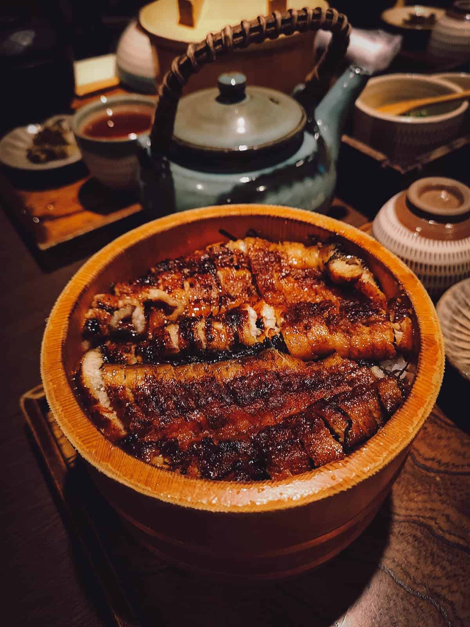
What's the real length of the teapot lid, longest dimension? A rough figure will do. Looks like 9 centimeters.
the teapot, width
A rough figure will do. About 17 centimeters.
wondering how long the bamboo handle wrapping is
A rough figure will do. I'd say 12 centimeters.
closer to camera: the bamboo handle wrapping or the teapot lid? It's the bamboo handle wrapping.
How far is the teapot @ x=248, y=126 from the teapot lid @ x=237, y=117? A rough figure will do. 1 centimeter
